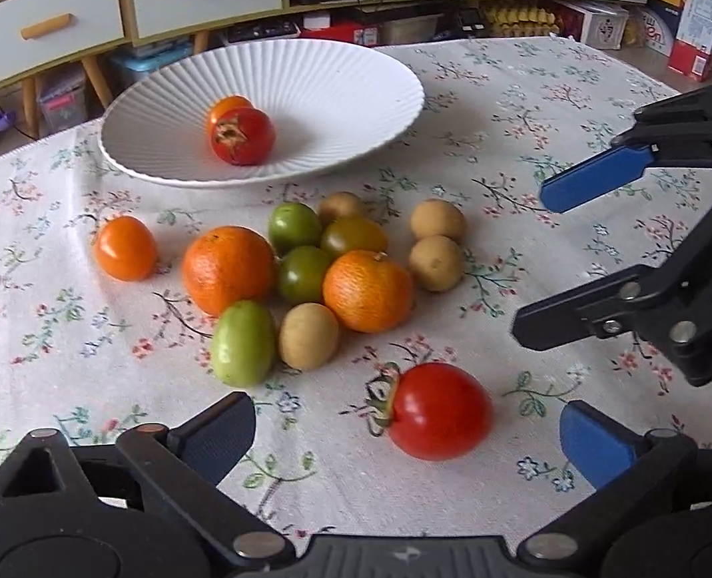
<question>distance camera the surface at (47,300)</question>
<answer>22.6 cm</answer>
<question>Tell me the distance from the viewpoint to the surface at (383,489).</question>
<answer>16.3 cm</answer>
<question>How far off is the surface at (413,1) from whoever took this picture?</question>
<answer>117.9 cm</answer>
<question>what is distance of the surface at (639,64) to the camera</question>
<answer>148.2 cm</answer>
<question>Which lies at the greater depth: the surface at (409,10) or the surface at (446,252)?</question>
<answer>the surface at (409,10)</answer>
